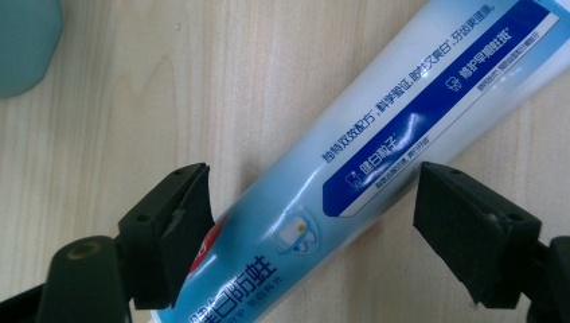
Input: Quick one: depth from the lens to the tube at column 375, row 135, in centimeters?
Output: 9.7 centimeters
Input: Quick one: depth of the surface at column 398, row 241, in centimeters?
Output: 12.2 centimeters
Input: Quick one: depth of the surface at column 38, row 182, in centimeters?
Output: 14.1 centimeters
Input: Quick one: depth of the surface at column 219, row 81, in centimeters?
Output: 13.0 centimeters
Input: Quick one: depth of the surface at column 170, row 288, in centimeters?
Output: 6.7 centimeters
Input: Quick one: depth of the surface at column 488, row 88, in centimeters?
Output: 10.0 centimeters
